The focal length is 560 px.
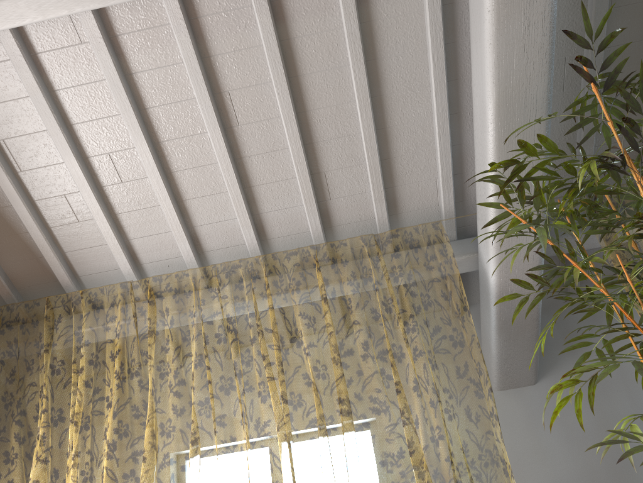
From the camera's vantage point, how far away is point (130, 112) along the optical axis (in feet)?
10.0

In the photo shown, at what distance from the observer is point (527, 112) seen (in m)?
2.64

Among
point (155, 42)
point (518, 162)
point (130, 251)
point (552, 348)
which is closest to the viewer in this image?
point (518, 162)

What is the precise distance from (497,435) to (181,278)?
736cm

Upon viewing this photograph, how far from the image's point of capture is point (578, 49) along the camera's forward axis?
3.07 metres

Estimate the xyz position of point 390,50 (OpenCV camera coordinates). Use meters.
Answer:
(0.37, -1.03, 3.01)

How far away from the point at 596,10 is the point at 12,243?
3.68 m

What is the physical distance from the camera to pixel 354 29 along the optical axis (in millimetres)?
2867

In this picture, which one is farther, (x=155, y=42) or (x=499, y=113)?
(x=155, y=42)

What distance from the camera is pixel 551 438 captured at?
144 inches

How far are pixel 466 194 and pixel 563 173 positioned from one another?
62cm

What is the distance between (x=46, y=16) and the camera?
2560 millimetres

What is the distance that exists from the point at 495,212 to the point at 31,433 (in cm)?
1251

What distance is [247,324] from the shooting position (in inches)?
469

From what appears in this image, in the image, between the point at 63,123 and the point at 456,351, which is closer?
the point at 63,123

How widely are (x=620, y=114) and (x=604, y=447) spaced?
2.33 meters

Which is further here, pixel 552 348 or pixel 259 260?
pixel 259 260

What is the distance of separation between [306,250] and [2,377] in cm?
713

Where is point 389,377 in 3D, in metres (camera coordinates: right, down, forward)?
(1.28, 2.56, 10.48)

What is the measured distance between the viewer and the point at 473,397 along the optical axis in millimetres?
9601

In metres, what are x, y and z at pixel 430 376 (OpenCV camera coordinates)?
(1.93, 2.39, 9.88)

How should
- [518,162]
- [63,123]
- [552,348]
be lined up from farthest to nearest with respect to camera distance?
[552,348] → [63,123] → [518,162]

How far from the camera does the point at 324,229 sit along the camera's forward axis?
12.0ft
